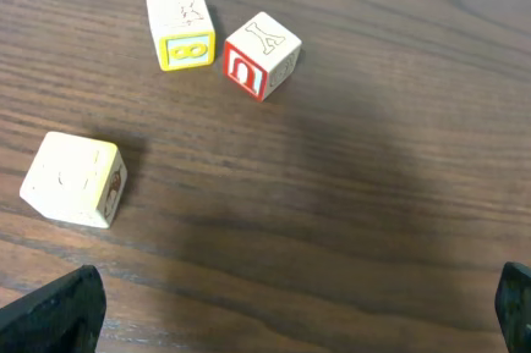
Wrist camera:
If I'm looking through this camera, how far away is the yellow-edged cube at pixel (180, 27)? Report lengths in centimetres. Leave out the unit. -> 20
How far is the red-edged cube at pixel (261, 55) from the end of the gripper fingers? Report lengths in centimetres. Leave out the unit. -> 14
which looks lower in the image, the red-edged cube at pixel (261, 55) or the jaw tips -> the jaw tips
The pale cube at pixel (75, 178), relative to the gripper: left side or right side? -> left
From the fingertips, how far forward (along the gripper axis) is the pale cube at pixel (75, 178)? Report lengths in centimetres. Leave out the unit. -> 7
